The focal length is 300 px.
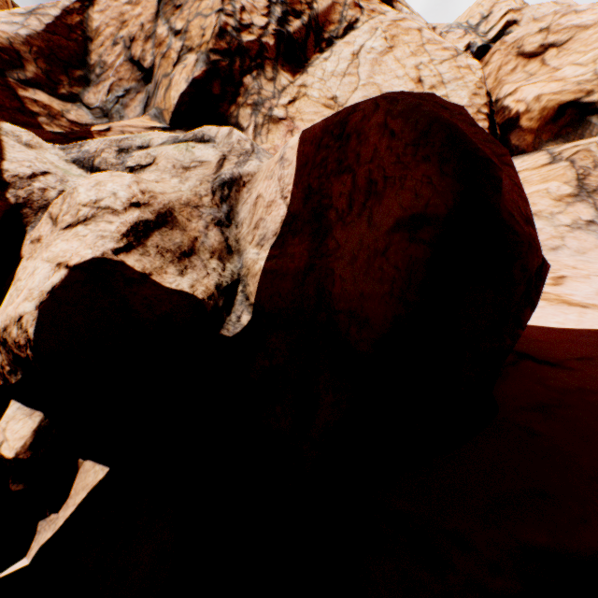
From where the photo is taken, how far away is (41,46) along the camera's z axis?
15539 mm

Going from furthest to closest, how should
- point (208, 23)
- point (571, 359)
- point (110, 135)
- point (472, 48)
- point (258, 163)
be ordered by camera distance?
point (472, 48)
point (208, 23)
point (110, 135)
point (258, 163)
point (571, 359)

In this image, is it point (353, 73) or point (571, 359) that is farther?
point (353, 73)

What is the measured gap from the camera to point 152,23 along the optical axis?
1574 centimetres

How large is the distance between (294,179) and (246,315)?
82.0 inches

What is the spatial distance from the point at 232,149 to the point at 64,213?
3102 mm

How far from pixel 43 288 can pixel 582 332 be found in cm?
709

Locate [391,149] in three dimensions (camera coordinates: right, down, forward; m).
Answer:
(0.87, -1.42, 2.84)

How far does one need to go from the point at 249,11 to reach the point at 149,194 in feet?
51.9

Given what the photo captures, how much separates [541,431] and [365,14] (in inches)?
881

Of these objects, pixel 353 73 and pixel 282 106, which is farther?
pixel 353 73

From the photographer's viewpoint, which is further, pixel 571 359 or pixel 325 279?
pixel 571 359

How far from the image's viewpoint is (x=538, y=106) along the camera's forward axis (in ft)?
41.9

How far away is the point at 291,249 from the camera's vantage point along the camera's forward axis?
12.8ft

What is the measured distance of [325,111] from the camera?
14.4 metres

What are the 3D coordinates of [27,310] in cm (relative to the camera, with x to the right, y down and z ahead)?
(-317, 14, 349)

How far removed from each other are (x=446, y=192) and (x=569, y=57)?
19820mm

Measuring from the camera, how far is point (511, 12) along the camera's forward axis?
727 inches

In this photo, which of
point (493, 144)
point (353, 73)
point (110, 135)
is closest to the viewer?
point (493, 144)

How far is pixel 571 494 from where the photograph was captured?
2.40 metres

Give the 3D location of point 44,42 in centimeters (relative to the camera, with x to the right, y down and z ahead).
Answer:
(-1333, -1342, 1565)

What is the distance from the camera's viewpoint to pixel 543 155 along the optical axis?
11859 millimetres

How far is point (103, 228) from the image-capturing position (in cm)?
382
